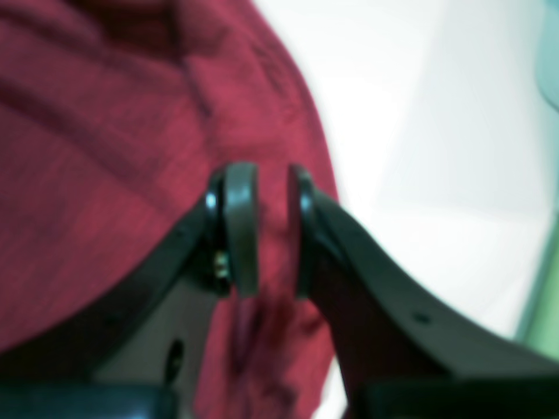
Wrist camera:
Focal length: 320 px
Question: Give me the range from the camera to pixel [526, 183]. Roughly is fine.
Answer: Approximately 29 cm.

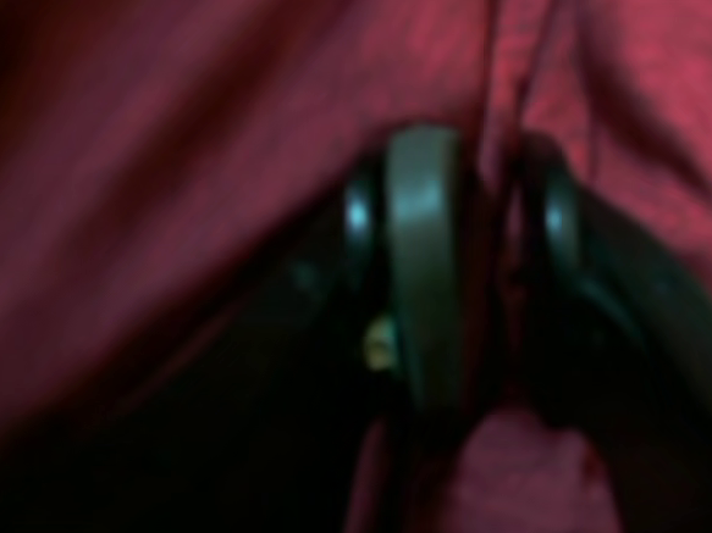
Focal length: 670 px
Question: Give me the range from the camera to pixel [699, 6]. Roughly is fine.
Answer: Approximately 11 cm.

